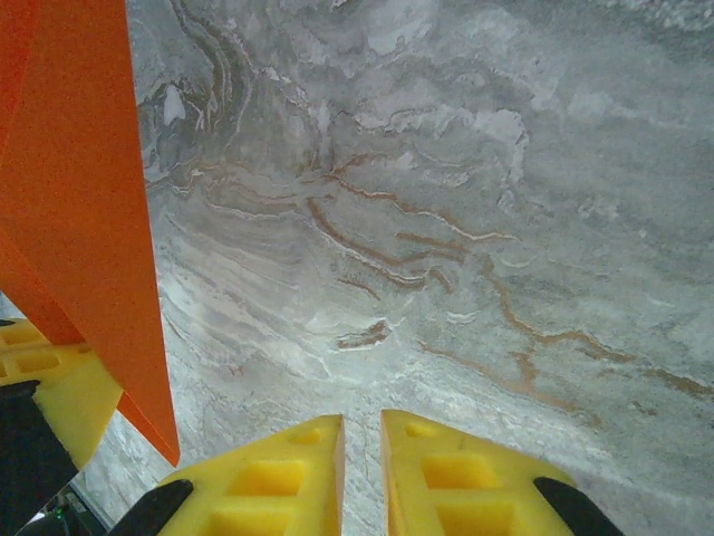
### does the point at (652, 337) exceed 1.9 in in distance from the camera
yes

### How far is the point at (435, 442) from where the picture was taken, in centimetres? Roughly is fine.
It's roughly 8 cm from the lens.

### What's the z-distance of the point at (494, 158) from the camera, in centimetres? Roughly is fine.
10 cm from the camera.

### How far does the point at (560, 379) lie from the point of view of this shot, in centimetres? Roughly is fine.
10 cm from the camera.

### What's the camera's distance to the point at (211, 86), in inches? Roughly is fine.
It's 7 in away.

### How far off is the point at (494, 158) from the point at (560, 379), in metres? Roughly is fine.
Approximately 0.05 m.

